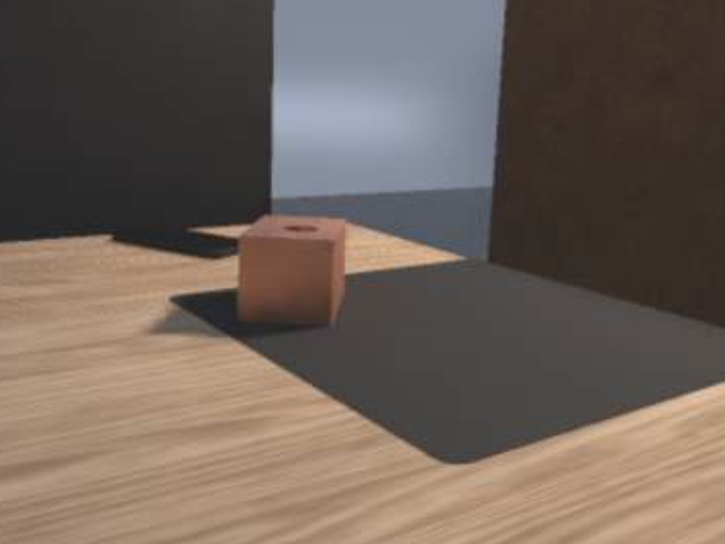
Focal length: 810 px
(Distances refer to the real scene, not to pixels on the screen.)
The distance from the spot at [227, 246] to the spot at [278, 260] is 23.2 centimeters.
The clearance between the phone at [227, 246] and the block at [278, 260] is 11.8 centimeters.
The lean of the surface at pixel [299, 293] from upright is 0°.
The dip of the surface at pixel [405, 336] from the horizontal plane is 0°.
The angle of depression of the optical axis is 13°.
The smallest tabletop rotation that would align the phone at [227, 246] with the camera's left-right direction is 32°.
